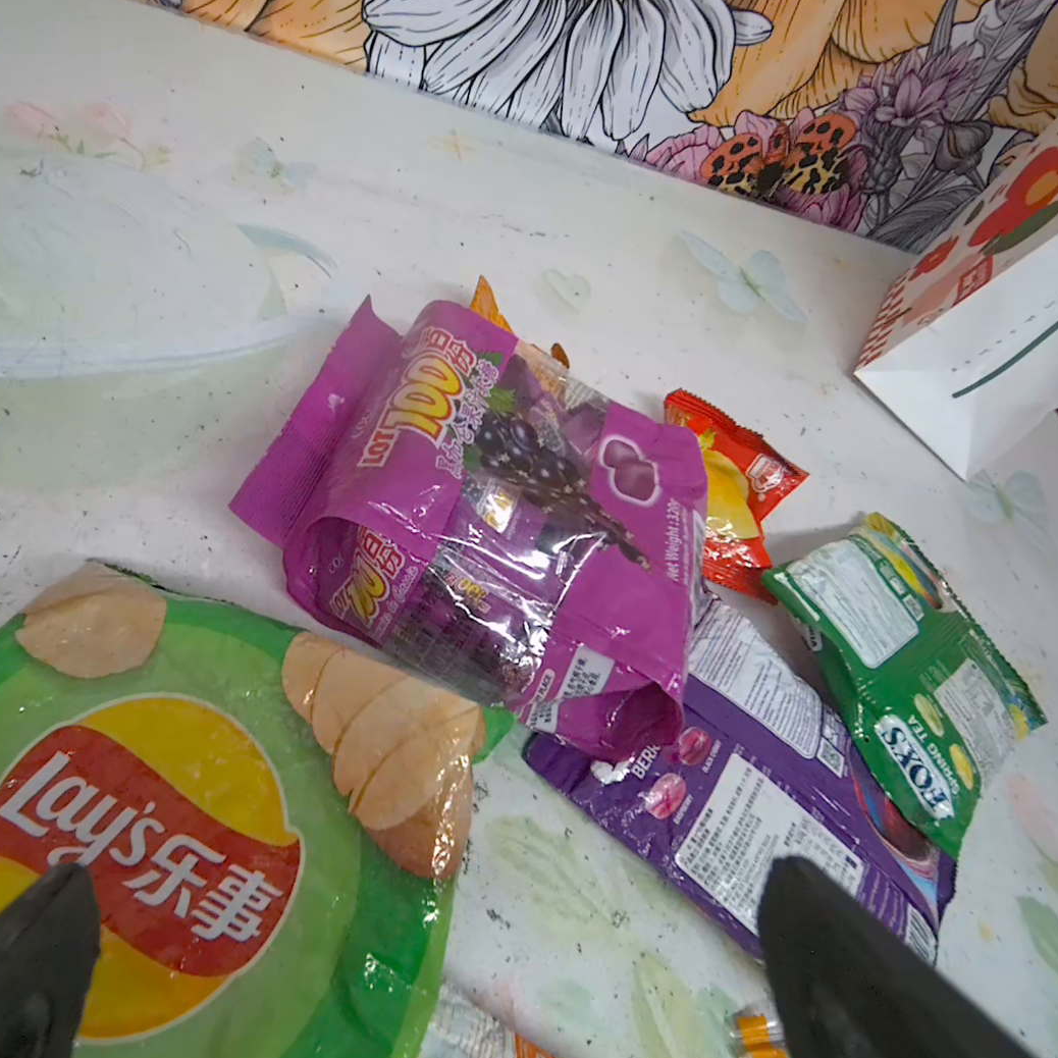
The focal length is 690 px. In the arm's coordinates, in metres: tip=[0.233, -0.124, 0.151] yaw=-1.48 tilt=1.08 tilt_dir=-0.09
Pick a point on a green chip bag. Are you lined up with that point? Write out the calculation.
Green chip bag: pixel (932, 698)
Where the gripper would land if lowered vertically: (314, 944)
Error right in the picture ≈ 0.285 m
Error up in the picture ≈ 0.100 m
Picture right, in the arm's axes = (cos(yaw), sin(yaw)) = (cos(-1.48), sin(-1.48)) = (0.091, -0.996)
Picture up, in the arm's axes = (-sin(yaw), cos(yaw)) = (0.996, 0.091)
Move = error right × picture right + error up × picture up = 0.285 × (0.091, -0.996) + 0.100 × (0.996, 0.091) = (0.126, -0.275) m
Goal = tip + move = (0.233, -0.124) + (0.126, -0.275) = (0.359, -0.399) m
Distance to move = √(0.126² + (-0.275)²) = 0.302 m
Lined up (within 0.02 m)? 0.302 ≥ 0.02, so no
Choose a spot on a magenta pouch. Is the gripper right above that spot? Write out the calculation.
Magenta pouch: pixel (483, 512)
Where the gripper would land if lowered vertically: (314, 944)
Error right in the picture ≈ 0.043 m
Error up in the picture ≈ 0.120 m
Picture right, in the arm's axes = (cos(yaw), sin(yaw)) = (cos(-1.48), sin(-1.48)) = (0.091, -0.996)
Picture up, in the arm's axes = (-sin(yaw), cos(yaw)) = (0.996, 0.091)
Move = error right × picture right + error up × picture up = 0.043 × (0.091, -0.996) + 0.120 × (0.996, 0.091) = (0.123, -0.032) m
Goal = tip + move = (0.233, -0.124) + (0.123, -0.032) = (0.356, -0.156) m
Distance to move = √(0.123² + (-0.032)²) = 0.127 m
Lined up (within 0.02 m)? 0.127 ≥ 0.02, so no
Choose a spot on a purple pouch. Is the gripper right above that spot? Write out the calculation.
Purple pouch: pixel (761, 787)
Where the gripper would land if lowered vertically: (314, 944)
Error right in the picture ≈ 0.173 m
Error up in the picture ≈ 0.054 m
Picture right, in the arm's axes = (cos(yaw), sin(yaw)) = (cos(-1.48), sin(-1.48)) = (0.091, -0.996)
Picture up, in the arm's axes = (-sin(yaw), cos(yaw)) = (0.996, 0.091)
Move = error right × picture right + error up × picture up = 0.173 × (0.091, -0.996) + 0.054 × (0.996, 0.091) = (0.070, -0.167) m
Goal = tip + move = (0.233, -0.124) + (0.070, -0.167) = (0.303, -0.291) m
Distance to move = √(0.070² + (-0.167)²) = 0.181 m
Lined up (within 0.02 m)? 0.181 ≥ 0.02, so no
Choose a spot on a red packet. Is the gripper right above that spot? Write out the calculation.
Red packet: pixel (748, 473)
Where the gripper would land if lowered vertically: (314, 944)
Error right in the picture ≈ 0.218 m
Error up in the picture ≈ 0.209 m
Picture right, in the arm's axes = (cos(yaw), sin(yaw)) = (cos(-1.48), sin(-1.48)) = (0.091, -0.996)
Picture up, in the arm's axes = (-sin(yaw), cos(yaw)) = (0.996, 0.091)
Move = error right × picture right + error up × picture up = 0.218 × (0.091, -0.996) + 0.209 × (0.996, 0.091) = (0.228, -0.198) m
Goal = tip + move = (0.233, -0.124) + (0.228, -0.198) = (0.461, -0.322) m
Distance to move = √(0.228² + (-0.198)²) = 0.302 m
Lined up (within 0.02 m)? 0.302 ≥ 0.02, so no
